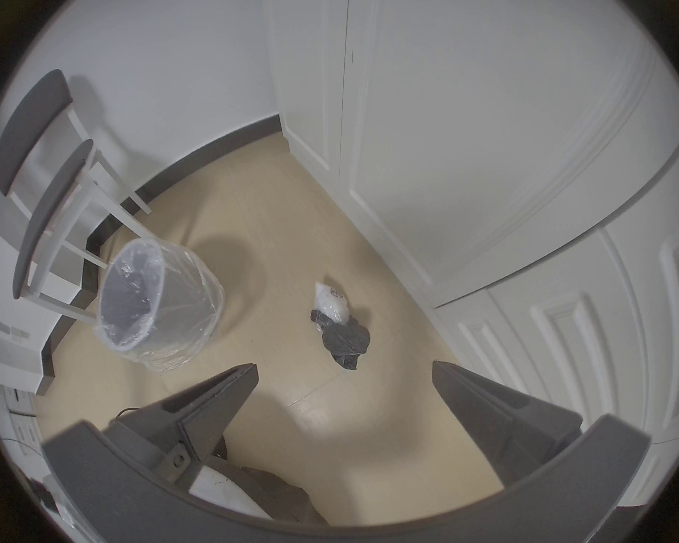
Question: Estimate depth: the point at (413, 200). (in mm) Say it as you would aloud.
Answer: two hundred ninety-five millimetres

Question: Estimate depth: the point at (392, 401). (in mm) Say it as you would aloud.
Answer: four hundred thirteen millimetres

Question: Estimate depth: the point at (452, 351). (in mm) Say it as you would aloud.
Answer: four hundred fifty-five millimetres

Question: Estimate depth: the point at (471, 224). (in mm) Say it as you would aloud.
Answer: two hundred nineteen millimetres

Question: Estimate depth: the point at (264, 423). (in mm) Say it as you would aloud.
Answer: three hundred seventy-six millimetres

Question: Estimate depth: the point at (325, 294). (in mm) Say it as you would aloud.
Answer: four hundred twenty-three millimetres

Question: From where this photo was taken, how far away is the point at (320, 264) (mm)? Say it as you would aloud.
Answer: five hundred forty-two millimetres

